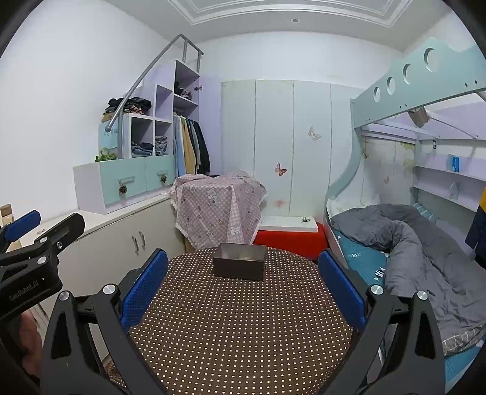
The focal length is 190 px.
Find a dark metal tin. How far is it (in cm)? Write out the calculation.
Location: (239, 265)
Endpoints: (212, 258), (264, 263)
Apparent span = sqrt((264 - 212)**2 + (263 - 258)**2) = 52 px
Physical span ~ 14.1 cm
Depth = focal length * physical span / apparent span = 190 * 14.1 / 52 = 51.5 cm
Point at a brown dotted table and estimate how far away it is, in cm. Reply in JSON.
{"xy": [243, 334], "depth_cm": 30.8}
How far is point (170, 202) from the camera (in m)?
1.312
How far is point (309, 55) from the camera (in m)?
1.517
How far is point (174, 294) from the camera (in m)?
0.421
